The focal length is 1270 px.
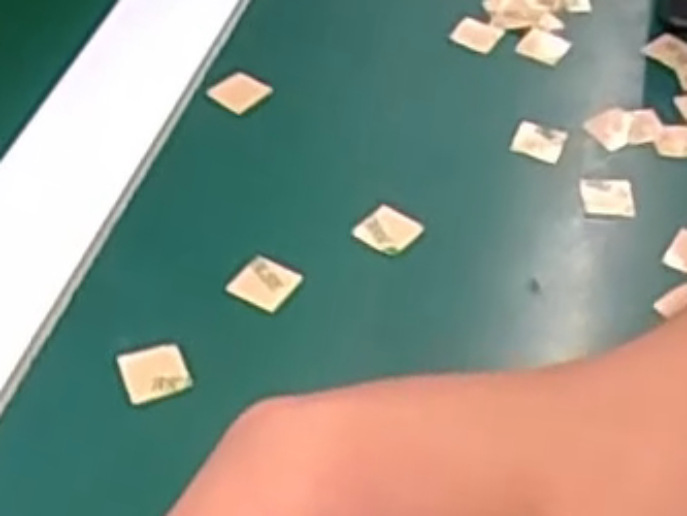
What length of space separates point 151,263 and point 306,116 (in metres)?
0.075

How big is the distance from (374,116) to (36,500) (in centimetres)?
16.1

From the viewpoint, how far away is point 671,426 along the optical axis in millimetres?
205

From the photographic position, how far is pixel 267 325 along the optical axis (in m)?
0.341

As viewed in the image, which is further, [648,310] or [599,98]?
[599,98]

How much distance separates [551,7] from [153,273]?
0.180m

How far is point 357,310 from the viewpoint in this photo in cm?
34.7

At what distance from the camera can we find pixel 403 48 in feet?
1.395

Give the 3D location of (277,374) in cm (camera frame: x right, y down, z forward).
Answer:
(-1.7, 3.0, 33.2)

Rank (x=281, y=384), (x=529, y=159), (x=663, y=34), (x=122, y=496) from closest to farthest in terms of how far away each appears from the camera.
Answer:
1. (x=122, y=496)
2. (x=281, y=384)
3. (x=529, y=159)
4. (x=663, y=34)

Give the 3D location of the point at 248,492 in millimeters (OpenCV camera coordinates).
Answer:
(-14, 35, 196)

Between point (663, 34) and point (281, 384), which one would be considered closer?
point (281, 384)

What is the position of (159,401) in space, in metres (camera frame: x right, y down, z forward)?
(-0.045, 0.035, 0.321)

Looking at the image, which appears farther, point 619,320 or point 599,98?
point 599,98

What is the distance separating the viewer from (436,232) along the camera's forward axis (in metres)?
0.366

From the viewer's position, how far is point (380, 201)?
369 millimetres

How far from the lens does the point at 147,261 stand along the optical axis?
35.4 centimetres

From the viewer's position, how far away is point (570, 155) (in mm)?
388

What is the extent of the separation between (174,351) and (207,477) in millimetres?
131

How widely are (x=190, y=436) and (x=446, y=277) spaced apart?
87 mm

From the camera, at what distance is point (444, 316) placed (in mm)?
349

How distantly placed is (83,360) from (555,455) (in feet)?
0.543

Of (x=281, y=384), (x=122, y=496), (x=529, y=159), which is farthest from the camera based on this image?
(x=529, y=159)
